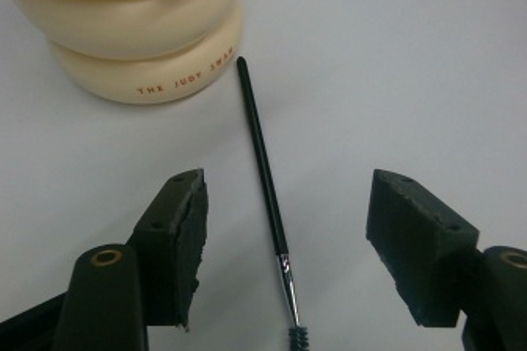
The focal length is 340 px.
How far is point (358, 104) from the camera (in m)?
0.191
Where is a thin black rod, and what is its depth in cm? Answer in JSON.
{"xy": [245, 83], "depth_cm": 18.8}
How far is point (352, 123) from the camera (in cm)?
18.6
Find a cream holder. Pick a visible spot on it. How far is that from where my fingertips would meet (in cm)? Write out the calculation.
Where the fingertips would meet: at (288, 196), depth ~ 11.4 cm
Cream holder: at (156, 80), depth ~ 15.8 cm
Forward = object depth - fingertip depth = 15.8 - 11.4 = 4.4 cm
Right of the fingertips ~ -5.7 cm
Down from the fingertips ~ -5.1 cm
Distance = sqrt(forward**2 + right**2 + down**2) = sqrt(4.4**2 + (-5.7)**2 + (-5.1)**2) = 8.8 cm
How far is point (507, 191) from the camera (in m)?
0.175
